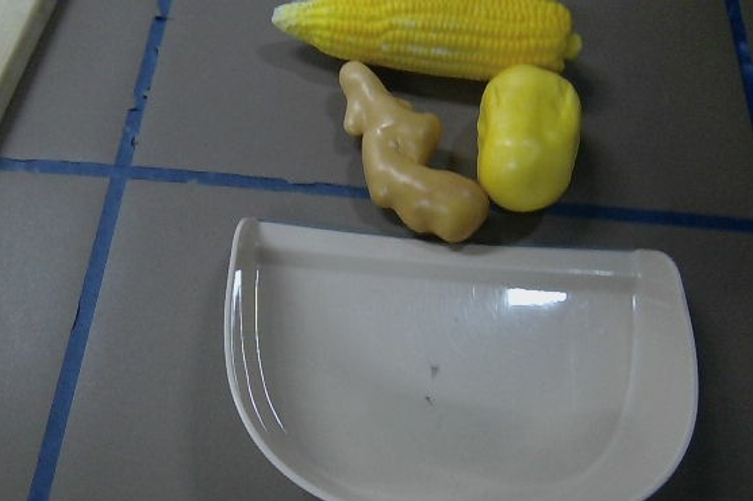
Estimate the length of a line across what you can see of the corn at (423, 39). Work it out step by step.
True size ≈ 16.9 cm
Endpoints: (302, 39), (580, 39)
Size in pixels = 580 - 302 = 278 px
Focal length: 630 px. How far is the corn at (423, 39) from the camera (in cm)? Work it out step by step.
Depth = focal length * true size / size in pixels = 630 * 16.9 / 278 = 38.3 cm
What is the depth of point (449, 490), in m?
0.307
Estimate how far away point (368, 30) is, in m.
0.374
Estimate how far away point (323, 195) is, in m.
0.374
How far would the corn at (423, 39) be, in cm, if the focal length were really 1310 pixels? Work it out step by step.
Depth = focal length * true size / size in pixels = 1310 * 16.9 / 278 = 79.6 cm
